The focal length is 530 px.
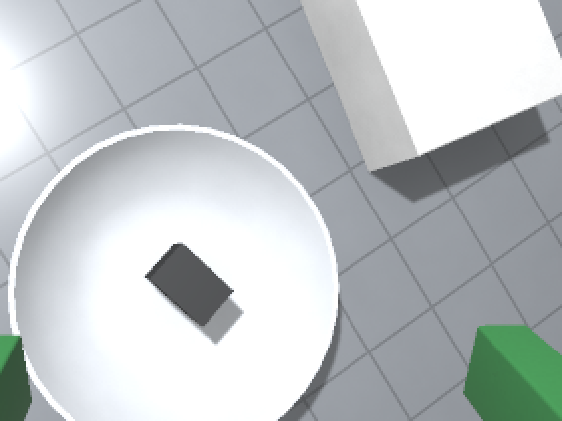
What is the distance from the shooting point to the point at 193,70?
1.111 ft

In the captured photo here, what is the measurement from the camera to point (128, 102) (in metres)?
0.32

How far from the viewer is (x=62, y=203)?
0.899 feet

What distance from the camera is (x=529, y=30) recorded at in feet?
1.14

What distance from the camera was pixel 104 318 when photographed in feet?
0.99

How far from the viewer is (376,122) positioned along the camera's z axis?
34.2cm

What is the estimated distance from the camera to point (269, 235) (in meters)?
0.33

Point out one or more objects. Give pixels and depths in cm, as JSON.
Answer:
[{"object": "block", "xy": [189, 282], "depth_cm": 28.4}, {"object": "bowl", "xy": [138, 334], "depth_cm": 30.9}, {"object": "box", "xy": [427, 22], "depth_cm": 32.6}]

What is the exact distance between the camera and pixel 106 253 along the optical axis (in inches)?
12.05
